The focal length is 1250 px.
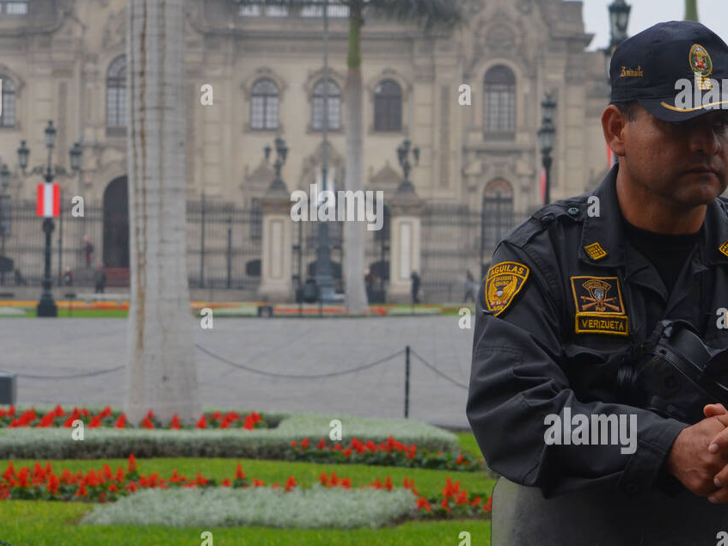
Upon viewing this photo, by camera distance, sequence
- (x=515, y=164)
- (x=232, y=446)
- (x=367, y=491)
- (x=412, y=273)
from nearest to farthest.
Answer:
(x=367, y=491), (x=232, y=446), (x=412, y=273), (x=515, y=164)

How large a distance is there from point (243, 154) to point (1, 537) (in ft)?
149

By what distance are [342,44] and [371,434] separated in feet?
141

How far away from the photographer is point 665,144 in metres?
2.45

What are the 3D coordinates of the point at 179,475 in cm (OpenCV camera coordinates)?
(-133, 146, 905)

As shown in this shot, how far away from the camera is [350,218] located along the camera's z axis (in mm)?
31292

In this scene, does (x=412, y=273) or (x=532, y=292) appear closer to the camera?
(x=532, y=292)

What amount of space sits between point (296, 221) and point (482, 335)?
3986 centimetres

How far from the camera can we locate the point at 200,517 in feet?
25.4

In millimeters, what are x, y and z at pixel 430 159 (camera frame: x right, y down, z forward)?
(2730, -4684, 51707)

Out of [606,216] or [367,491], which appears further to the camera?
[367,491]

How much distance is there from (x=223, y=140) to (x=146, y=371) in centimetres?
4102

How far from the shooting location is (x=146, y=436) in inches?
412

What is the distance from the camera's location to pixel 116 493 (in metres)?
8.66

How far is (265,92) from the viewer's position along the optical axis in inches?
2061

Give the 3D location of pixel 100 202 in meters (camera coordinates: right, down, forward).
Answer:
(-10.82, -2.89, 51.11)

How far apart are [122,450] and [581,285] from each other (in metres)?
8.37

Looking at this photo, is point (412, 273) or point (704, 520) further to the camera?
point (412, 273)

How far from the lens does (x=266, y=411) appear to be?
1268 centimetres

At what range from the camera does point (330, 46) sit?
52.3 m

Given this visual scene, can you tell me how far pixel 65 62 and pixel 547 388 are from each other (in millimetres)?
51203

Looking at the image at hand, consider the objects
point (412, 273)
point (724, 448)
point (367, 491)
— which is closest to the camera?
point (724, 448)

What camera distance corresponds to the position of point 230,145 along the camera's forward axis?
170 ft
